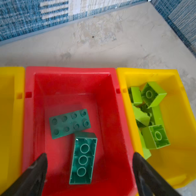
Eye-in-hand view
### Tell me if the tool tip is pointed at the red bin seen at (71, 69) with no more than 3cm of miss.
No.

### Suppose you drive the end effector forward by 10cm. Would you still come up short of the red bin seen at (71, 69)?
No.

